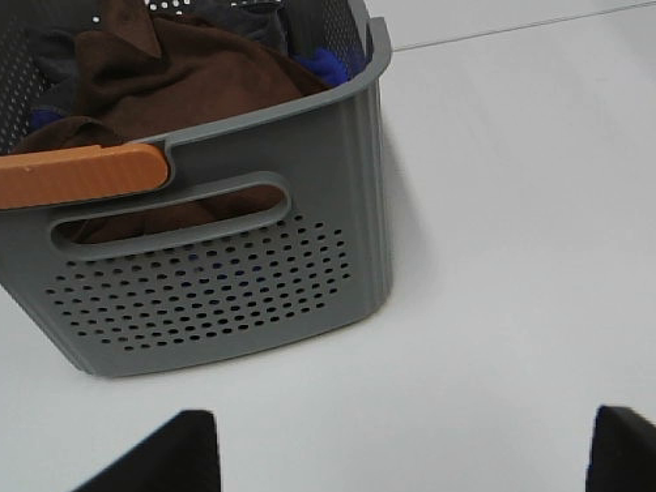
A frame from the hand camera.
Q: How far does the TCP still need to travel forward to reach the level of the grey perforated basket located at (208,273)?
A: ~24.6 cm
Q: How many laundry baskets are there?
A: There is one laundry basket.
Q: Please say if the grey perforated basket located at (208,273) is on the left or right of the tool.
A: Left
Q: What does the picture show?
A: It shows a grey perforated basket of brown and blue cloth on a white surface, seen from above a gripper.
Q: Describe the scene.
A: A grey plastic basket with small holes in its side stands on a plain white surface, holding brown and blue fabric. An orange piece sits at its rim on the left. Two dark gripper tips show at the bottom of the view.
